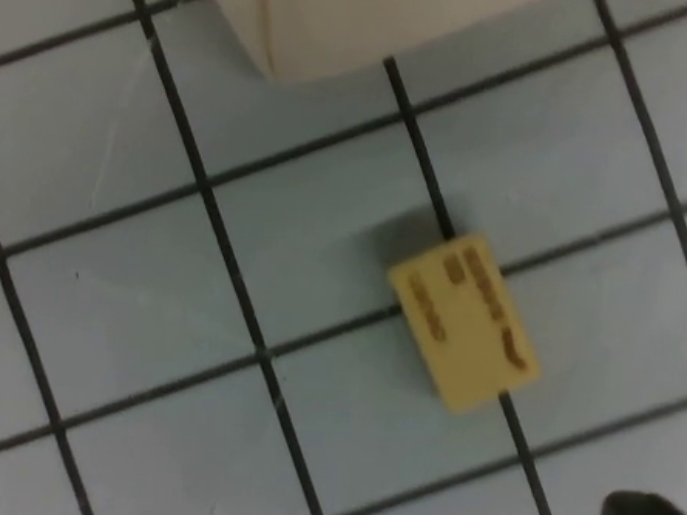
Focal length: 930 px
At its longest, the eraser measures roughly 1.4 inches.
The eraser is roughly 0.9 inches across.
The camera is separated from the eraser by 8.1 inches.
